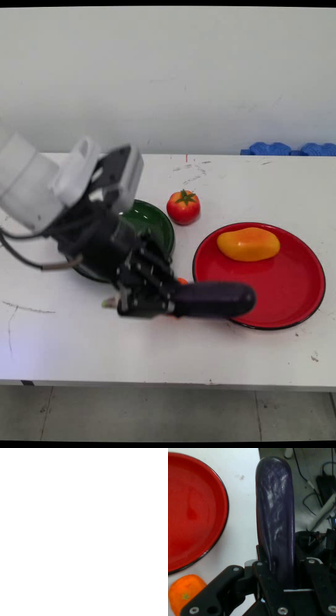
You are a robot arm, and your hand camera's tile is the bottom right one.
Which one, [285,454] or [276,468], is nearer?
[276,468]

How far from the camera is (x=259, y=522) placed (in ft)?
0.59

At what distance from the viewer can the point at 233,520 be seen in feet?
1.31

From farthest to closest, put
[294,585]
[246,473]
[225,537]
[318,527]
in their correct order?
[318,527], [246,473], [225,537], [294,585]

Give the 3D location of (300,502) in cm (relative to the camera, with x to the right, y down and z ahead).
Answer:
(24.7, -15.0, 110.7)

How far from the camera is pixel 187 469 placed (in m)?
0.41

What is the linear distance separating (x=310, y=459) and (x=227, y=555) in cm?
104.7

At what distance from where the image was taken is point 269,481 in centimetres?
17.5

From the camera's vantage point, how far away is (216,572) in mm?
353

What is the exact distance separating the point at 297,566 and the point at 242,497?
0.910 ft

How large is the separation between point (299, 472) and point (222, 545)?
0.94 meters

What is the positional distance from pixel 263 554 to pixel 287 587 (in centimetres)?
3.2

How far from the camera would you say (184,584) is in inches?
11.51

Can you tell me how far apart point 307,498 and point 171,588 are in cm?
95.5

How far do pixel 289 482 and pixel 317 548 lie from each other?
2.029 ft

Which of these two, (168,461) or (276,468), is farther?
(168,461)

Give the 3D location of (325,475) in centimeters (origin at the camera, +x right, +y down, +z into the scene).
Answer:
(39.0, -30.2, 115.7)

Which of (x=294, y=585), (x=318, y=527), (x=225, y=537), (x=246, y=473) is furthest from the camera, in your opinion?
(x=318, y=527)

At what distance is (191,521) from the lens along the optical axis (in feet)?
1.25

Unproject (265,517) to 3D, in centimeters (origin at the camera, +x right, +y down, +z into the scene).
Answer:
(1.1, -1.2, 17.4)

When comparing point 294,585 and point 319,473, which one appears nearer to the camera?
point 294,585

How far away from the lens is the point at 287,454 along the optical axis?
3.996 ft

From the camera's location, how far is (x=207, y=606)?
0.11 m
